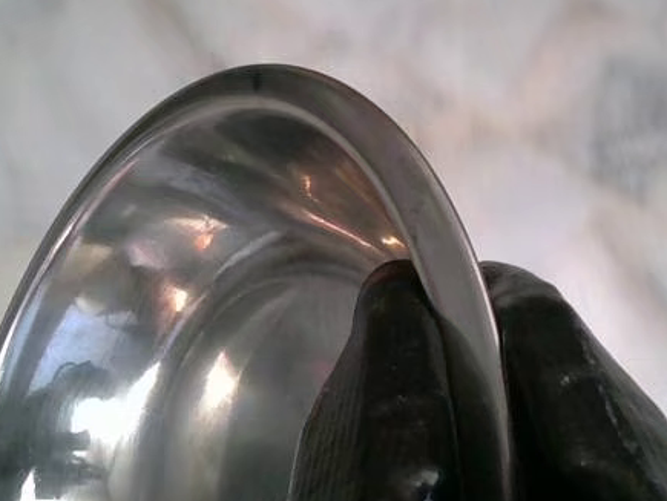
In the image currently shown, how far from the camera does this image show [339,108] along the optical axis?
103 millimetres

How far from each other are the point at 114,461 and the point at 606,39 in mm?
840

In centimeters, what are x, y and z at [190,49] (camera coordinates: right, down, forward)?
(-19.1, -27.1, 84.4)

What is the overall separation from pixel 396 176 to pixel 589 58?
83.0 centimetres

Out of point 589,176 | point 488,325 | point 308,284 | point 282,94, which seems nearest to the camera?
point 488,325

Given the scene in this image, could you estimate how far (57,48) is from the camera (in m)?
0.866

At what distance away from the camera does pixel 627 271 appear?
0.711 m

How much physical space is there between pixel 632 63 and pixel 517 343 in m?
0.866

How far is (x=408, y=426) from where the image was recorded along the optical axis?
0.058 metres

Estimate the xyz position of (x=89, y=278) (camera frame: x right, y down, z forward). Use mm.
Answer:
(-68, 8, 180)

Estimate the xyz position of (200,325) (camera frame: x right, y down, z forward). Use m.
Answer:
(-0.038, 0.021, 0.180)

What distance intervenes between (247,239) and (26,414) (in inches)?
3.13

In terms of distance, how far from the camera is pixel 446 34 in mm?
824

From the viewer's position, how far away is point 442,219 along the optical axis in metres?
0.079

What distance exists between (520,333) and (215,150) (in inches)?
3.93

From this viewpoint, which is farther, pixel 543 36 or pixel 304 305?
pixel 543 36

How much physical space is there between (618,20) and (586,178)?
0.246 metres

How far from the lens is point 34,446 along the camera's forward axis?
0.177 metres

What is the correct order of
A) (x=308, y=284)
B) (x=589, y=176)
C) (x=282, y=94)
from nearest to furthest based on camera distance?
(x=282, y=94)
(x=308, y=284)
(x=589, y=176)

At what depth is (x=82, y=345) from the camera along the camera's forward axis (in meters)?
0.182

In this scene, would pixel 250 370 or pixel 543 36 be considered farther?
pixel 543 36

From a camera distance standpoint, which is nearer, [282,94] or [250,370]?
[282,94]

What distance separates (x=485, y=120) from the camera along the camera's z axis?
785 mm
